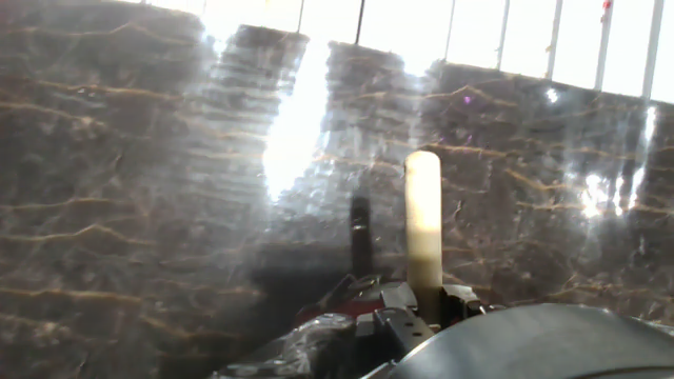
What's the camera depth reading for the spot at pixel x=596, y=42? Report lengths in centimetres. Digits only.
39.8
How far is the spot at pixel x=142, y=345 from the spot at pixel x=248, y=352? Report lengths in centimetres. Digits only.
7.5
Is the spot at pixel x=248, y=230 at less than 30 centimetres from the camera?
no
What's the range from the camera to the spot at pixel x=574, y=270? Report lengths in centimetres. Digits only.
38.9
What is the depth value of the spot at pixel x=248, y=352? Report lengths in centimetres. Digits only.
35.5
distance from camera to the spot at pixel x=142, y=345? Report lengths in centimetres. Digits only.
34.5
